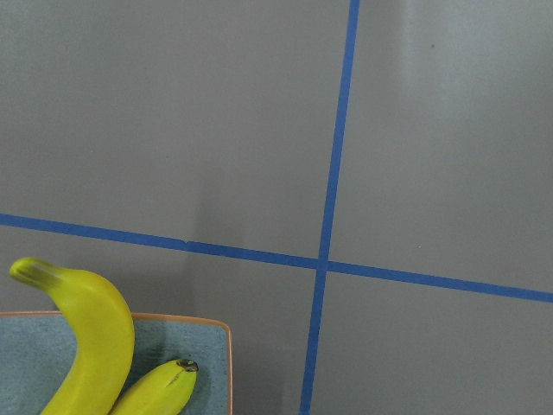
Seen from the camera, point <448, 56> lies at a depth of 17 inches.
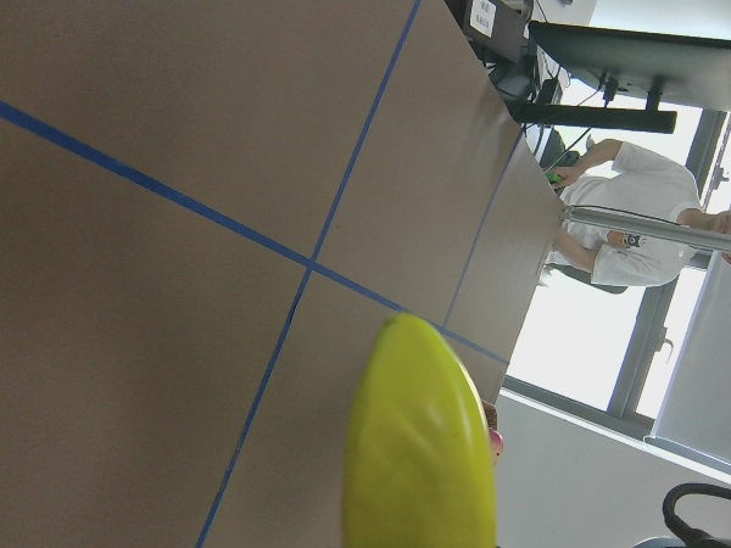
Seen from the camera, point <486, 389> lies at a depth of 50 inches.
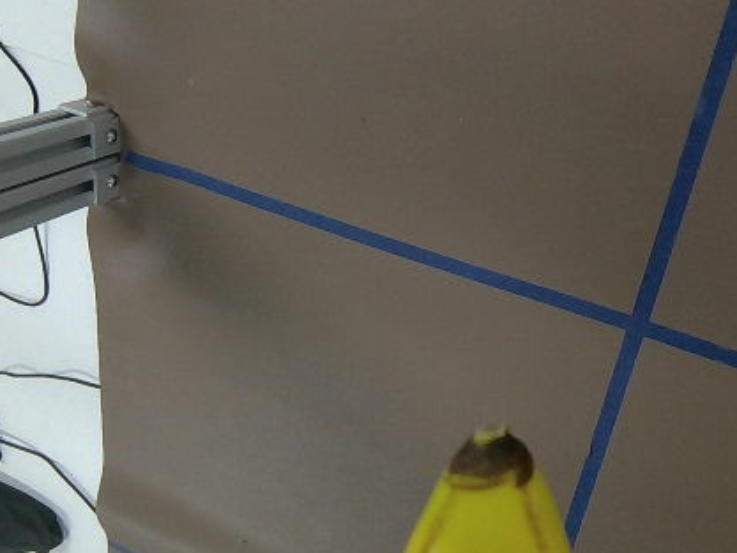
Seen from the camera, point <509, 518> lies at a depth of 6 inches.
